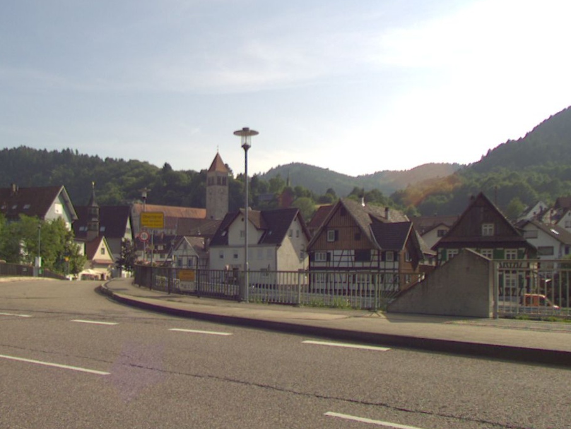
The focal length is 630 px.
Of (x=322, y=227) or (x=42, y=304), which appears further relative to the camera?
(x=322, y=227)

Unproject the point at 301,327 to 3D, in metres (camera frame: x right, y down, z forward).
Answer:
(0.29, 2.01, 11.62)

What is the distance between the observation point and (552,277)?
13.0 m

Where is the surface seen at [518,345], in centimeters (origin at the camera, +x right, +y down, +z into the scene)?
(325, 181, 935)

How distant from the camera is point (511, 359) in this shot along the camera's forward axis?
353 inches

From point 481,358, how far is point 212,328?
5.60 m

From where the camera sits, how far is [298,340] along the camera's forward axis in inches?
428

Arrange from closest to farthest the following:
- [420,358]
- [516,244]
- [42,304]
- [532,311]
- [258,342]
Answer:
1. [420,358]
2. [258,342]
3. [532,311]
4. [42,304]
5. [516,244]

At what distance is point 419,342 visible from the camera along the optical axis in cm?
991

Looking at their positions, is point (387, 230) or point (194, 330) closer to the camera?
point (194, 330)

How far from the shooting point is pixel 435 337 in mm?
10070

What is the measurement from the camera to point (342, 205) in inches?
3072

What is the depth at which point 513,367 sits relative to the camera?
8533 mm

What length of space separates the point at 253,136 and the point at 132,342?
9.94m

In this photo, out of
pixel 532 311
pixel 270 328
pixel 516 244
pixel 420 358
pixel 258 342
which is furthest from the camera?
pixel 516 244

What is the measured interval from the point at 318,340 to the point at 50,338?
4.73 m

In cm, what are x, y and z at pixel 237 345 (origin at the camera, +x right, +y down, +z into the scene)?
(-78, 206, 1015)

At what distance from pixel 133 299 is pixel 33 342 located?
921 cm

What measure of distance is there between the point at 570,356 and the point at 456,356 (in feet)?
4.78

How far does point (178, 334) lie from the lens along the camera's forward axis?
11672mm

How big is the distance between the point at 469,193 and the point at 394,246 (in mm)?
9712

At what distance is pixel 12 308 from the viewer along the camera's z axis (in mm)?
16911

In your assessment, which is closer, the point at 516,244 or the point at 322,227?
the point at 516,244
